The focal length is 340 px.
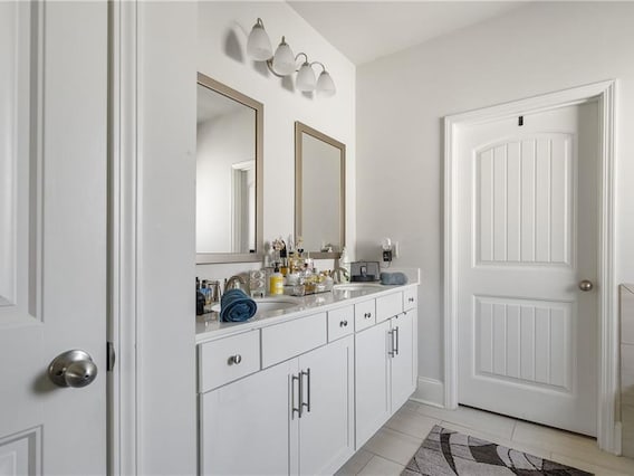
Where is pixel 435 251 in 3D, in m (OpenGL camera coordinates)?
(0.85, -0.10, -2.42)

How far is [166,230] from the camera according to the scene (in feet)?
2.60

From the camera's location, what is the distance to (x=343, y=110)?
2669 millimetres

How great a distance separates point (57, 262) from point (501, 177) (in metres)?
2.42

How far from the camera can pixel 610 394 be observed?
1.84m

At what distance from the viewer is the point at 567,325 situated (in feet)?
6.69

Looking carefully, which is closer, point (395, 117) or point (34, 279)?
point (34, 279)

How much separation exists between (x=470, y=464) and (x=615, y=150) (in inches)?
73.0

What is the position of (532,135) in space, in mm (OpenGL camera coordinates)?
(1392, 658, -2159)

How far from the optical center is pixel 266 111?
6.44ft

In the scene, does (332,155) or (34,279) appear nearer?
(34,279)

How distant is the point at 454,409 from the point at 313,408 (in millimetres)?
1423

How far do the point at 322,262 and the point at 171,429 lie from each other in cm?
168

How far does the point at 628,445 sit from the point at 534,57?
7.50ft

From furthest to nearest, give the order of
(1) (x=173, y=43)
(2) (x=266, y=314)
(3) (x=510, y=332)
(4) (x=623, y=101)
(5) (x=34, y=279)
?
(3) (x=510, y=332)
(4) (x=623, y=101)
(2) (x=266, y=314)
(1) (x=173, y=43)
(5) (x=34, y=279)

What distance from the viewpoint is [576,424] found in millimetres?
2004

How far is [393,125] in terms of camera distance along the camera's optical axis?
2625mm

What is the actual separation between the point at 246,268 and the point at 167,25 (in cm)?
123

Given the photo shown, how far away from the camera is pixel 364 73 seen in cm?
278

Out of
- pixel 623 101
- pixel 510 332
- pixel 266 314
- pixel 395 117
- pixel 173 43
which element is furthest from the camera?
pixel 395 117

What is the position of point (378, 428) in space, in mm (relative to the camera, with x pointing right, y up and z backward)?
(346, -1059, -1878)

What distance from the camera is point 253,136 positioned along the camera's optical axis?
186 cm
